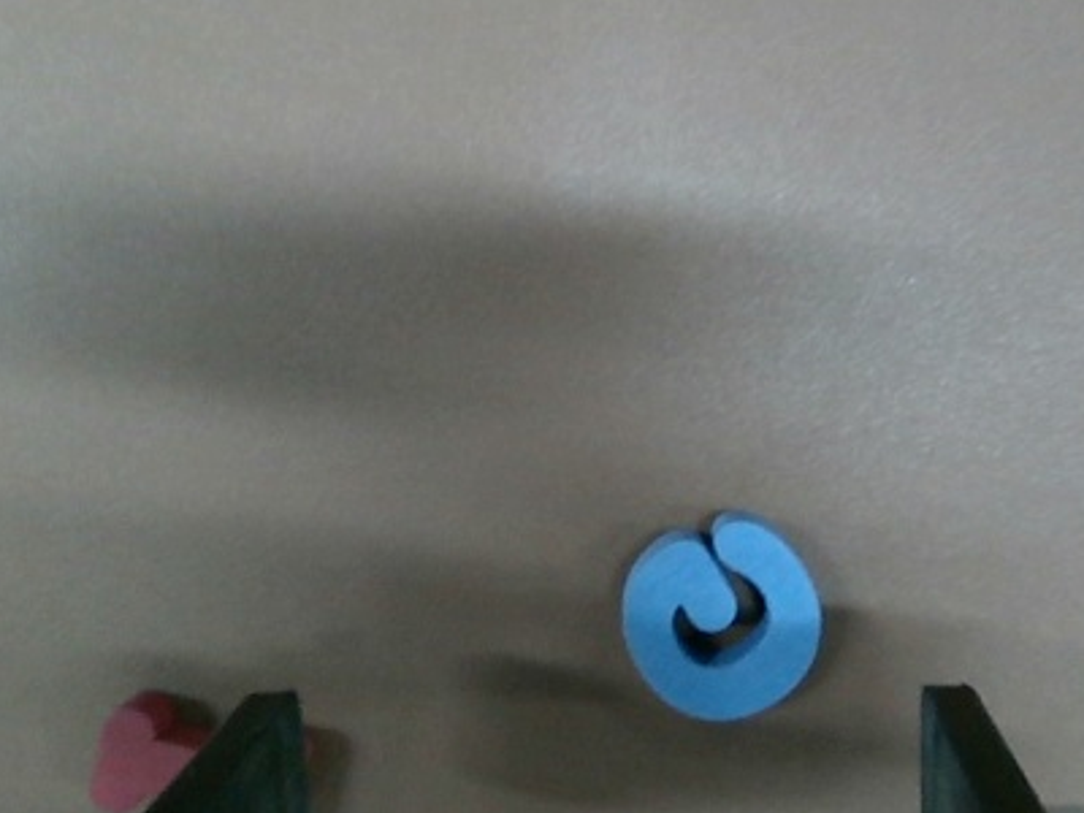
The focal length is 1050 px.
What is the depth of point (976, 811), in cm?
11.8
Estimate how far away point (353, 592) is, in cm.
17.2
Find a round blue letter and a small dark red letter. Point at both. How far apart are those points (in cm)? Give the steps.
Round blue letter: at (722, 616), depth ≈ 16.7 cm
Small dark red letter: at (147, 749), depth ≈ 16.4 cm
Gap across the image ≈ 9.3 cm
Depth gap = 16.7 - 16.4 = 0.3 cm
Total distance = √(gap across the image² + depth gap²) = √(9.3² + 0.3²) = 9.3 cm
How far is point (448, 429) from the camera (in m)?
0.172
